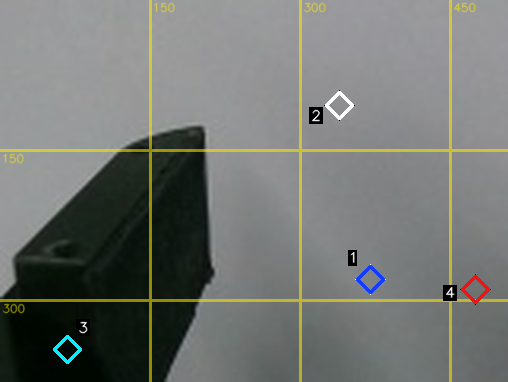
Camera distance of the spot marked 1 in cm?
12.4 cm
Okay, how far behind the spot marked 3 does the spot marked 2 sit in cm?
7.0 cm
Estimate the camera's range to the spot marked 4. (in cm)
12.0 cm
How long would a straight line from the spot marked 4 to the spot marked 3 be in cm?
7.5 cm
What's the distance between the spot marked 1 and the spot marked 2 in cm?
3.8 cm
